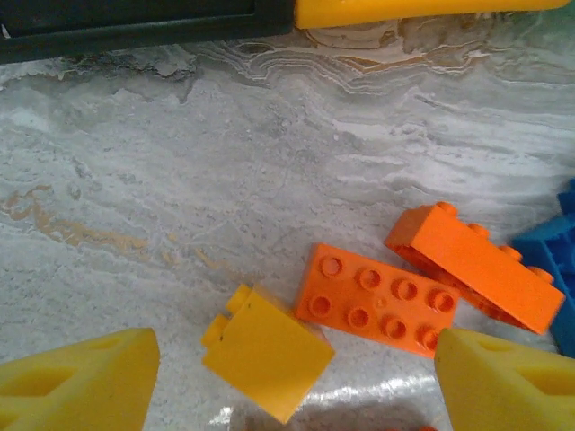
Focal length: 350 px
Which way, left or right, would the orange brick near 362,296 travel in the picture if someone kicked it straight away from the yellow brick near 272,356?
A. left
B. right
B.

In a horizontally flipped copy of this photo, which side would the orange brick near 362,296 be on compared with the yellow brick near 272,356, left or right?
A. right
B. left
B.

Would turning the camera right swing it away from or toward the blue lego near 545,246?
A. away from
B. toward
B.

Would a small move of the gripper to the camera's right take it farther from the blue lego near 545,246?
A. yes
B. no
B.

